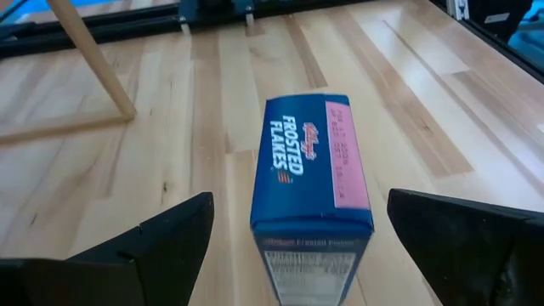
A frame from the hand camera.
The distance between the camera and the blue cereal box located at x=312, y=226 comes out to 9.4 centimeters.
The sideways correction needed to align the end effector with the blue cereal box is 0.3 centimeters to the right.
